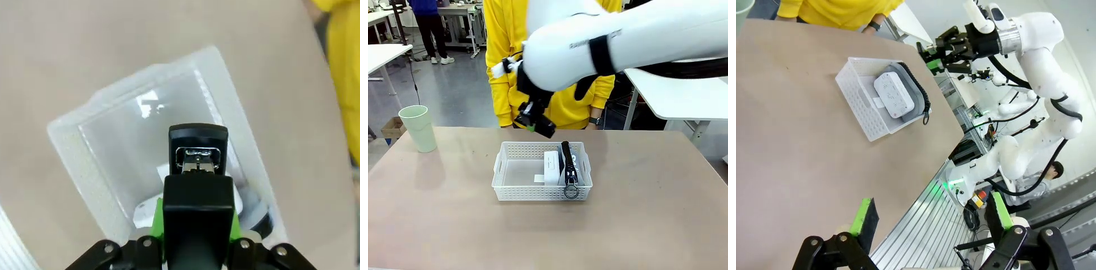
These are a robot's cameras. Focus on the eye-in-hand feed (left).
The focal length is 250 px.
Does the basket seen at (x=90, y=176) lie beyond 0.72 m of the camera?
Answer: nope
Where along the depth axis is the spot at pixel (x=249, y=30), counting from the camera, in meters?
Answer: Estimated at 0.347 m.
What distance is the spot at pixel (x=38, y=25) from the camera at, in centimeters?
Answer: Somewhere near 31.6 cm.
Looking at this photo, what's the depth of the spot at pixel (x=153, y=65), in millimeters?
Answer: 341 mm, roughly.
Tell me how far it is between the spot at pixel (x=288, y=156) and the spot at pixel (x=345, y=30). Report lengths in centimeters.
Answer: My estimate is 24.4 cm.
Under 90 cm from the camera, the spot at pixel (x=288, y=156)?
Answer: yep
